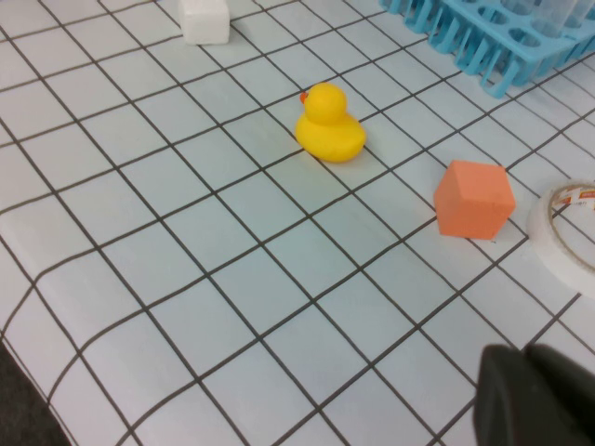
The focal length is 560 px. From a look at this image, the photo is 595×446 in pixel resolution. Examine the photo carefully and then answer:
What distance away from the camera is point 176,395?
0.281 meters

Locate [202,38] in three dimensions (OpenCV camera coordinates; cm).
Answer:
(-7.0, -15.3, 45.2)

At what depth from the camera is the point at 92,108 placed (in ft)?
1.282

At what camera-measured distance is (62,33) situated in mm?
432

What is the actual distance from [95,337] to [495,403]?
23.8 cm

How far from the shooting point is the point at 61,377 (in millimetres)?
284

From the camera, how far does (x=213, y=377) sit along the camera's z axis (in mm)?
291

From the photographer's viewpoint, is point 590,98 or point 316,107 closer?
point 316,107

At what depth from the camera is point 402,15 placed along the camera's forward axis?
0.545m

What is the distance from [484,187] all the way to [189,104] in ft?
0.704

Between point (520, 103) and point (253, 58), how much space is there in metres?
0.236

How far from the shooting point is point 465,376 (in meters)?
0.321

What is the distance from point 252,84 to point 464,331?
0.795ft

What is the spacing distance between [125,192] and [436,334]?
20.9 centimetres

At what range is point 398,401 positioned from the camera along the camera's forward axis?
0.303 meters

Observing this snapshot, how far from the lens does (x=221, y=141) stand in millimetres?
395

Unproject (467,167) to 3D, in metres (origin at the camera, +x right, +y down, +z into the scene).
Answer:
(0.116, -0.041, 0.371)

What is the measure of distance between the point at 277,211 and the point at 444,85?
0.720 feet

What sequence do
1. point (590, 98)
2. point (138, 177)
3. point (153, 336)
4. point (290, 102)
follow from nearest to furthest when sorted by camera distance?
point (153, 336), point (138, 177), point (290, 102), point (590, 98)

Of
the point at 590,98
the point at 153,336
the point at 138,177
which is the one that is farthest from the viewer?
the point at 590,98

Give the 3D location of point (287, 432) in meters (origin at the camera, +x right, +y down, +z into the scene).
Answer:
(-0.001, 0.101, 0.281)

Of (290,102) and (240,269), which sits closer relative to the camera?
(240,269)
